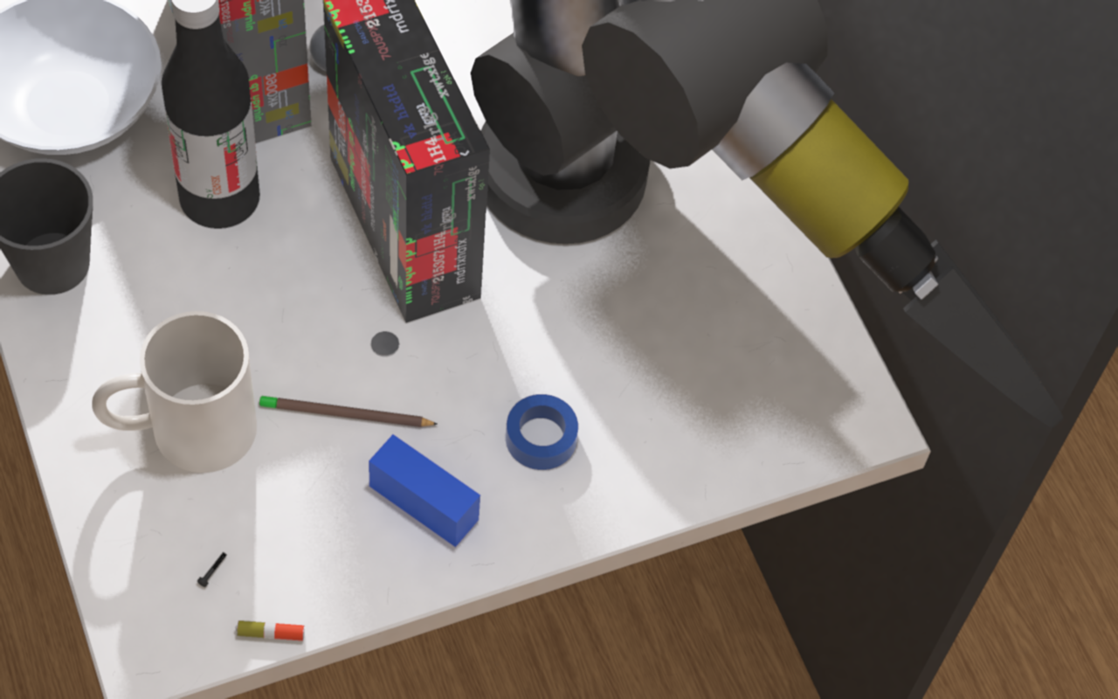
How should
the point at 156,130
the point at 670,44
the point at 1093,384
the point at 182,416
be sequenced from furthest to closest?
the point at 156,130 → the point at 1093,384 → the point at 182,416 → the point at 670,44

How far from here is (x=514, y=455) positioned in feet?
5.004

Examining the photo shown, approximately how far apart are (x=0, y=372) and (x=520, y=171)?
1.012 meters

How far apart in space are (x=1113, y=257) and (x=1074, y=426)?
108.0 cm

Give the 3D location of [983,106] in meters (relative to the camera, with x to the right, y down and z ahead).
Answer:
(0.298, -0.171, 1.535)

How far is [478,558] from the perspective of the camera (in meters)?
1.488

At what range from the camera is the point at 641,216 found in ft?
5.377

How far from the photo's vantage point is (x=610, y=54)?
1.261 meters

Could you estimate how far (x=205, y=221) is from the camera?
1603mm

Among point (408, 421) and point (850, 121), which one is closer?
point (850, 121)

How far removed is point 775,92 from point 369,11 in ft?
1.152

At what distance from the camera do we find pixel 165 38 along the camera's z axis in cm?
169.6

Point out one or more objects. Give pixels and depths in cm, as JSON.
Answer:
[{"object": "box", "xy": [406, 152], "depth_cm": 142.7}, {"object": "mug", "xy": [191, 372], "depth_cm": 152.1}]

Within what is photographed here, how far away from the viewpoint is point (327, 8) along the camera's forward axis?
1.484 metres

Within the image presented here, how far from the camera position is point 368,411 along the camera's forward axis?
5.023ft

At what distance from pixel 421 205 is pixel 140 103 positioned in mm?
297

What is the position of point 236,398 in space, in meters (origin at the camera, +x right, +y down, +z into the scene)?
(-0.213, 0.033, 1.446)

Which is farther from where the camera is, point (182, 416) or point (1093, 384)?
point (1093, 384)
